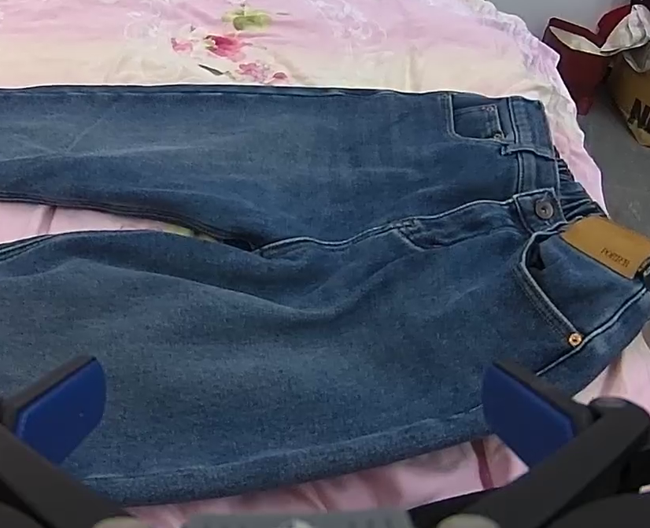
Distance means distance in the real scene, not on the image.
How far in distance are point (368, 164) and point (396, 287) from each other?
0.168 m

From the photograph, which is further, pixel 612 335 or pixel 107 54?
pixel 107 54

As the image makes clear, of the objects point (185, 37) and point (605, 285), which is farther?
point (185, 37)

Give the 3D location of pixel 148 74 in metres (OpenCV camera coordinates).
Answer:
(-0.224, -0.239, 0.698)

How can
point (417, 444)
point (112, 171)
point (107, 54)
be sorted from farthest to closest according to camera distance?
point (107, 54), point (112, 171), point (417, 444)

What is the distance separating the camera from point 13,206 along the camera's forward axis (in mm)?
507

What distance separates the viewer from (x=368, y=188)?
550mm

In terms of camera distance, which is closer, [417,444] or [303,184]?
[417,444]

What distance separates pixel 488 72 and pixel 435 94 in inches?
5.83

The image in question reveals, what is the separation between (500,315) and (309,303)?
0.478 feet

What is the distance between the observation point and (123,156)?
54.2cm

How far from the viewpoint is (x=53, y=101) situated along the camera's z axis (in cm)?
64.5

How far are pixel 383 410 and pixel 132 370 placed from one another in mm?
176

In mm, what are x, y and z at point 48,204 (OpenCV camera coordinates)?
(-260, -53, 512)

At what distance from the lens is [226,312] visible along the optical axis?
428mm

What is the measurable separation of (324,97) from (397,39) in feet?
0.698

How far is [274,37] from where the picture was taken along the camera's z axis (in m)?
0.794

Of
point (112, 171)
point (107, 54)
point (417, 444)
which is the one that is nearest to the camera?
point (417, 444)

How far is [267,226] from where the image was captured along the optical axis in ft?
1.630

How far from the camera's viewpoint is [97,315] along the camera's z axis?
42.0cm

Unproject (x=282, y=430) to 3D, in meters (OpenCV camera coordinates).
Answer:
(-0.027, 0.109, 0.376)

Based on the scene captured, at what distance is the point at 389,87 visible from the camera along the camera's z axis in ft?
2.316

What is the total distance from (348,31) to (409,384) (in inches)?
22.92
